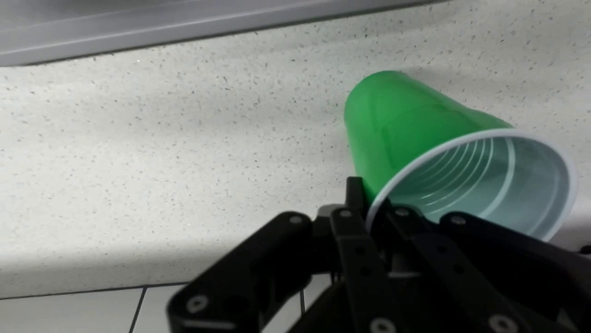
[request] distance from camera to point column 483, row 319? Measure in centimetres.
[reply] That's 7.1 cm.
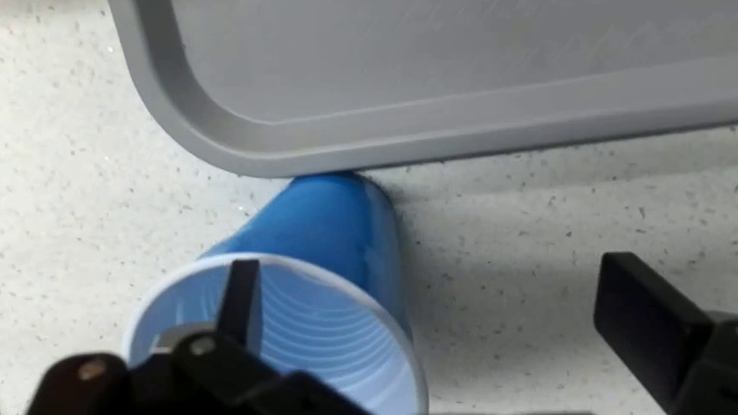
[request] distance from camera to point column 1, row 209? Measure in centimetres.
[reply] That's 30.3 cm.
